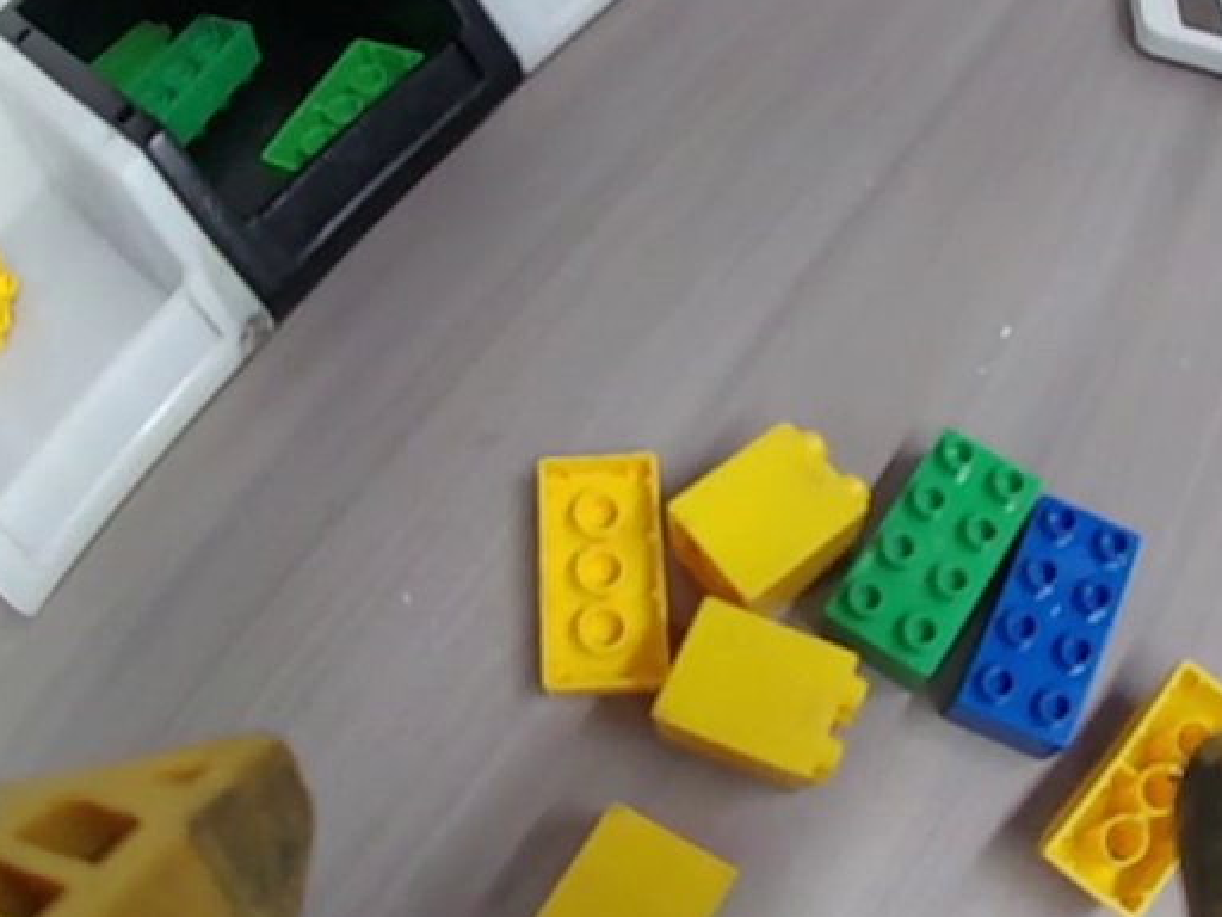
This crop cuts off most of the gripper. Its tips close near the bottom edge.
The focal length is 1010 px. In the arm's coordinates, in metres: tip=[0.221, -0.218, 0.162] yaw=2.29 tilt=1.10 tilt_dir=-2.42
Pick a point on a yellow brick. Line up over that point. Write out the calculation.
Yellow brick: pixel (638, 894)
Spot straight below the gripper: (724, 889)
Offset right in the picture ~ -0.018 m
Offset up in the picture ~ -0.001 m
Picture right, in the arm's axes = (cos(yaw), sin(yaw)) = (cos(2.29), sin(2.29)) = (-0.659, 0.752)
Picture up, in the arm's axes = (-sin(yaw), cos(yaw)) = (-0.752, -0.659)
Move = offset right * picture right + offset up * picture up = -0.018 * (-0.659, 0.752) + (-0.001) * (-0.752, -0.659) = (0.013, -0.013) m
Target = tip + move = (0.221, -0.218) + (0.013, -0.013) = (0.234, -0.231) m
Distance to move = sqrt(0.013**2 + (-0.013)**2) = 0.018 m
Lined up before moving (within 0.02 m)? 0.018 < 0.02, so yes
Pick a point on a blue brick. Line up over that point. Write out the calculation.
Blue brick: pixel (1056, 607)
Spot straight below the gripper: (724, 889)
Offset right in the picture ~ 0.084 m
Offset up in the picture ~ 0.067 m
Picture right, in the arm's axes = (cos(yaw), sin(yaw)) = (cos(2.29), sin(2.29)) = (-0.659, 0.752)
Picture up, in the arm's axes = (-sin(yaw), cos(yaw)) = (-0.752, -0.659)
Move = offset right * picture right + offset up * picture up = 0.084 * (-0.659, 0.752) + 0.067 * (-0.752, -0.659) = (-0.106, 0.019) m
Target = tip + move = (0.221, -0.218) + (-0.106, 0.019) = (0.115, -0.199) m
Distance to move = sqrt((-0.106)**2 + 0.019**2) = 0.108 m
Lined up before moving (within 0.02 m)? 0.108 >= 0.02, so no
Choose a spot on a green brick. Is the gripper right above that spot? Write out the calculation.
Green brick: pixel (910, 593)
Spot straight below the gripper: (724, 889)
Offset right in the picture ~ 0.046 m
Offset up in the picture ~ 0.074 m
Picture right, in the arm's axes = (cos(yaw), sin(yaw)) = (cos(2.29), sin(2.29)) = (-0.659, 0.752)
Picture up, in the arm's axes = (-sin(yaw), cos(yaw)) = (-0.752, -0.659)
Move = offset right * picture right + offset up * picture up = 0.046 * (-0.659, 0.752) + 0.074 * (-0.752, -0.659) = (-0.086, -0.014) m
Target = tip + move = (0.221, -0.218) + (-0.086, -0.014) = (0.135, -0.232) m
Distance to move = sqrt((-0.086)**2 + (-0.014)**2) = 0.087 m
Lined up (within 0.02 m)? 0.087 >= 0.02, so no
